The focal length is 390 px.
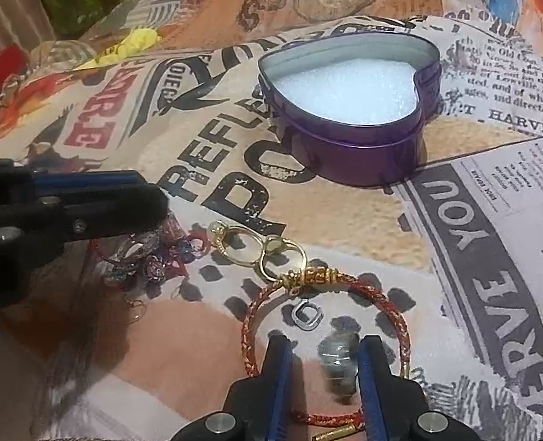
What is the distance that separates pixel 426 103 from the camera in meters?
0.186

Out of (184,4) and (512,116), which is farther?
(184,4)

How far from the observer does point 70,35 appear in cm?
149.0

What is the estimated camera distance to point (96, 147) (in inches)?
10.62

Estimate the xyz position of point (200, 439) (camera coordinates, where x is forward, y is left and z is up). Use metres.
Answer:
(0.065, 0.015, -0.041)

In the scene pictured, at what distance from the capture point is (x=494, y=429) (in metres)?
0.090

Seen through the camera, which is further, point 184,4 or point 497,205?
point 184,4

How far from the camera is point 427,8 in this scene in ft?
1.251

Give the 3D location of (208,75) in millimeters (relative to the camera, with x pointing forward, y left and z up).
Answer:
(306, 54, 121)

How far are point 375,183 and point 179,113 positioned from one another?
13.0 cm

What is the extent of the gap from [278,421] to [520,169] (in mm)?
165

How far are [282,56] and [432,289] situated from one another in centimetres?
15.4

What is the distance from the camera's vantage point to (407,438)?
69 millimetres

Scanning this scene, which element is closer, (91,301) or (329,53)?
(91,301)

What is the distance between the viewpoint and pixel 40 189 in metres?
0.127

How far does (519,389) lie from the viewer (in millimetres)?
99

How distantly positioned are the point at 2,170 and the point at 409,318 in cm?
16.7

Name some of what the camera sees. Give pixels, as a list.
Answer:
- silvery ring (339, 358)
- purple heart-shaped tin (356, 114)
- red-gold braided bracelet (249, 337)
- small silver ring (308, 313)
